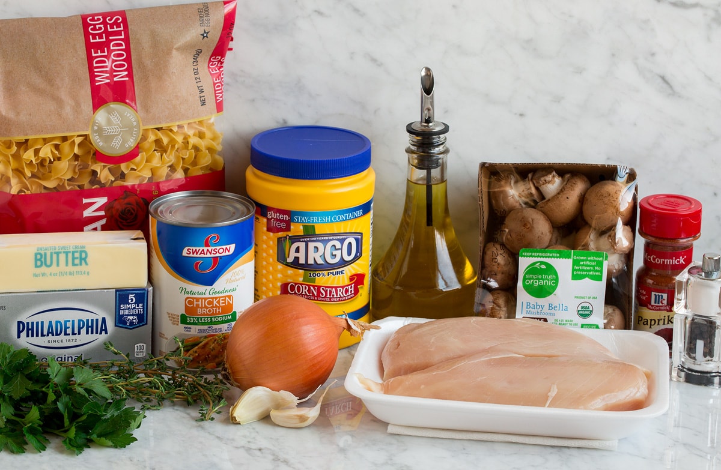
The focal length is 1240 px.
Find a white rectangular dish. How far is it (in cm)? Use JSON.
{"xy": [517, 415], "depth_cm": 80.0}
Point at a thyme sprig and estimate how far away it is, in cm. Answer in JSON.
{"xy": [160, 381], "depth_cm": 85.1}
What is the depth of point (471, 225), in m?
1.026
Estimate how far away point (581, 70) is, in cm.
96.9
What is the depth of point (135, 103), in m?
0.914
